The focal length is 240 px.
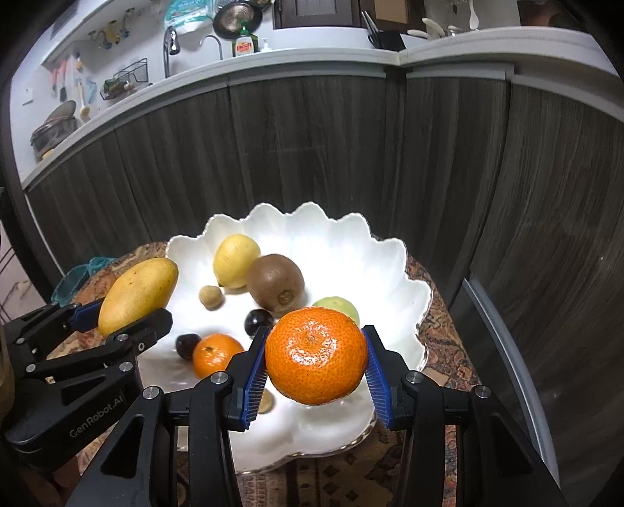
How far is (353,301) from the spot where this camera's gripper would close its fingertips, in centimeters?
11.4

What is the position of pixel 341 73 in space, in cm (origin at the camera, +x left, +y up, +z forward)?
(-6.2, 47.4, 44.2)

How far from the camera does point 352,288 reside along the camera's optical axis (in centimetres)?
24.6

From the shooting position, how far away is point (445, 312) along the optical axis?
23.7cm

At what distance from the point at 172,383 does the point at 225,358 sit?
0.067 meters

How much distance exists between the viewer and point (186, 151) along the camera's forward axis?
1.784 ft

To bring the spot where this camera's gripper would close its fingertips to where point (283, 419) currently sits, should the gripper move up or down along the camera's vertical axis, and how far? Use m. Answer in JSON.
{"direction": "down", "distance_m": 0.081}

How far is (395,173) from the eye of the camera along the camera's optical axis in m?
0.626

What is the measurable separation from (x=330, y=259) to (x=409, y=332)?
13.5 cm

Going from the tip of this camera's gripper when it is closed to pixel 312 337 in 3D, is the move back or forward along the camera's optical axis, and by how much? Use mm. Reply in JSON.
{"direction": "back", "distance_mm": 38}

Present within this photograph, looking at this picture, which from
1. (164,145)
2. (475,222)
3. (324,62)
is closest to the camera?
(475,222)

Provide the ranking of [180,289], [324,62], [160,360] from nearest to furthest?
[160,360]
[180,289]
[324,62]

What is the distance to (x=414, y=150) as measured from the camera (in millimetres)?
490

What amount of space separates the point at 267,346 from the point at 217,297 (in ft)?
0.567

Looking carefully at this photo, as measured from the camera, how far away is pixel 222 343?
0.577 ft

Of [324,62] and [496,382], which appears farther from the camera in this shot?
[324,62]

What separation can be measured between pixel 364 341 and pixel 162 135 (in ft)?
2.382

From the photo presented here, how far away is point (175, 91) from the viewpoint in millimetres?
422

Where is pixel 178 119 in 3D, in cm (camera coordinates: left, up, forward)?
(36.7, 40.1, 47.7)

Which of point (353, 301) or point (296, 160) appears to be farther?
point (296, 160)

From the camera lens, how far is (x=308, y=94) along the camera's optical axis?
0.479 m

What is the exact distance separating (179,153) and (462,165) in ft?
2.238

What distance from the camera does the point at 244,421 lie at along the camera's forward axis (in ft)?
0.197

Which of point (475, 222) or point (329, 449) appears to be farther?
point (475, 222)

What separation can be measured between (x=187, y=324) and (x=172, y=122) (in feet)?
1.896

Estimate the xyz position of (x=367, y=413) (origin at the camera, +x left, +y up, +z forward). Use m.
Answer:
(-0.030, -0.084, 0.119)

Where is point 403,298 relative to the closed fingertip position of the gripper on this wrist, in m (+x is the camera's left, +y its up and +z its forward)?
(-0.073, 0.011, 0.062)
